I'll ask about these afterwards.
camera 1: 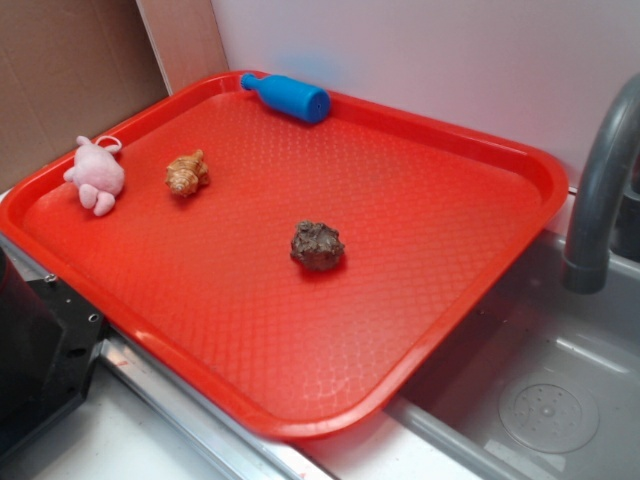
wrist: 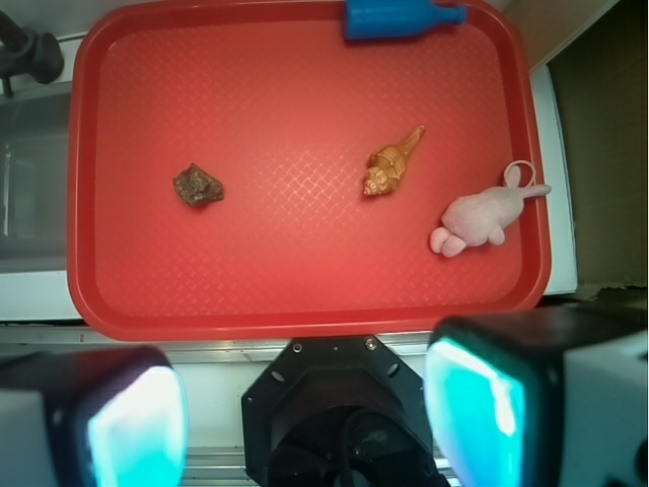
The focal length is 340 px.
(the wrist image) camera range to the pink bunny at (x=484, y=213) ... 25.4 centimetres
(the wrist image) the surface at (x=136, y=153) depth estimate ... 28.8 centimetres
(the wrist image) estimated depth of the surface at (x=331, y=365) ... 26.1 centimetres
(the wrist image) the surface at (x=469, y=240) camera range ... 25.9 centimetres
